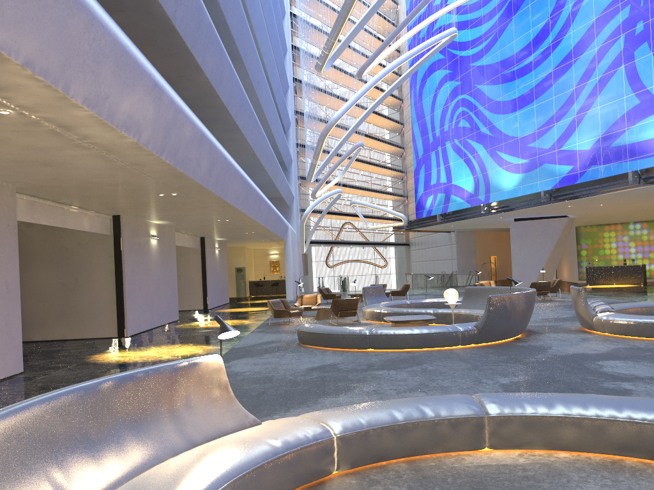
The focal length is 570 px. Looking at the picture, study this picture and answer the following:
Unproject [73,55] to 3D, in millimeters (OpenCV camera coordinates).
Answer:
(-2401, -1979, 5366)

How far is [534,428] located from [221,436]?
2561 millimetres

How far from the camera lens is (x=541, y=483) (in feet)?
13.5

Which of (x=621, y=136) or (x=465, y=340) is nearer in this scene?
(x=465, y=340)

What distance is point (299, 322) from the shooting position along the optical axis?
17823 mm

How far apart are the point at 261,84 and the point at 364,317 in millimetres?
10497

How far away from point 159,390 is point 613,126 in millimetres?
24505

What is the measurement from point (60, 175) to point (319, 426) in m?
7.38

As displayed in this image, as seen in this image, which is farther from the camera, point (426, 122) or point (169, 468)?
point (426, 122)

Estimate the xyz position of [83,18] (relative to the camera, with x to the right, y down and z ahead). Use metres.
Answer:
(-2.27, -2.29, 5.28)

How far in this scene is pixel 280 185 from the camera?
3001 centimetres

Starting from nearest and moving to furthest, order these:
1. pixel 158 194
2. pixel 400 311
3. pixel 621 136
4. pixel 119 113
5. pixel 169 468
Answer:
pixel 169 468
pixel 119 113
pixel 158 194
pixel 400 311
pixel 621 136

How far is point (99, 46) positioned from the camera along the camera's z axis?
573cm

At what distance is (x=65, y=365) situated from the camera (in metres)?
11.0

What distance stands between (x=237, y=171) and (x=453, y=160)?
24844mm

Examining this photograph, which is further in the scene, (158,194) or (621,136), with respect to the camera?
(621,136)

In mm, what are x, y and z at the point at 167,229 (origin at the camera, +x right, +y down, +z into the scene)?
(-5710, -1249, 20202)

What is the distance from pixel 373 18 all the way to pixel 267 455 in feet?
198

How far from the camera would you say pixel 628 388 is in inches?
273

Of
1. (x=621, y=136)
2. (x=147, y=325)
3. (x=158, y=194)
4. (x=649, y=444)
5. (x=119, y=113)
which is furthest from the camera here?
(x=621, y=136)

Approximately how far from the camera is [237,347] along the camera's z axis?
1251 centimetres

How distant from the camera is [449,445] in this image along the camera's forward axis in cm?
475

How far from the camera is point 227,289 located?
103 feet
